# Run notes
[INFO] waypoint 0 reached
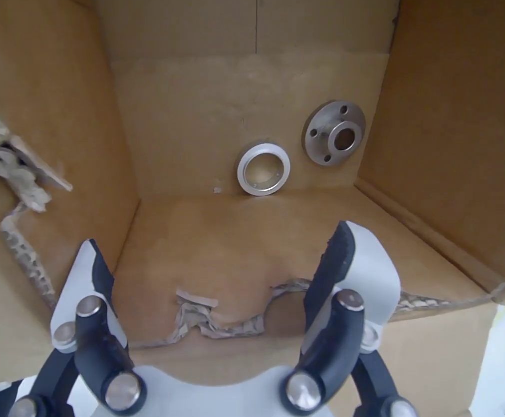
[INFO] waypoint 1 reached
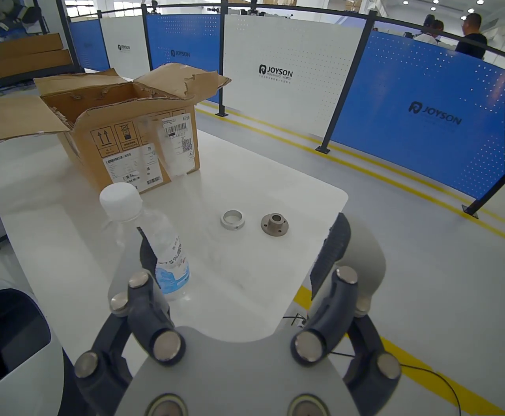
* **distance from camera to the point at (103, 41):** 261.4 centimetres
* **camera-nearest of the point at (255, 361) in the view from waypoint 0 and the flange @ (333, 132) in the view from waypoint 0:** the point at (255, 361) in the view from waypoint 0
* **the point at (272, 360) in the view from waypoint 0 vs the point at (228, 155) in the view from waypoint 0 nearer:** the point at (272, 360) in the view from waypoint 0
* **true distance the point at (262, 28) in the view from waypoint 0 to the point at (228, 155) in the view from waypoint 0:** 10.1 centimetres
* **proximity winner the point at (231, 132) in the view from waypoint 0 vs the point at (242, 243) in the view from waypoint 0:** the point at (242, 243) in the view from waypoint 0
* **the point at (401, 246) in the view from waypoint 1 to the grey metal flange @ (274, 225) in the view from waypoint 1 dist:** 127.0 centimetres
